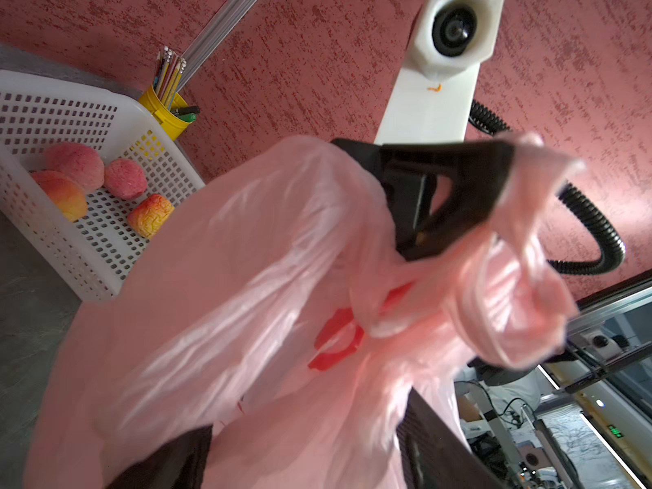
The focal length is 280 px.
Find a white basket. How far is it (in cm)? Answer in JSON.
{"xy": [22, 113], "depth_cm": 32.3}
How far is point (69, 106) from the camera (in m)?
0.368
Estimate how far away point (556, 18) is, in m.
0.544
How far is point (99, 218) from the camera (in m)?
0.412
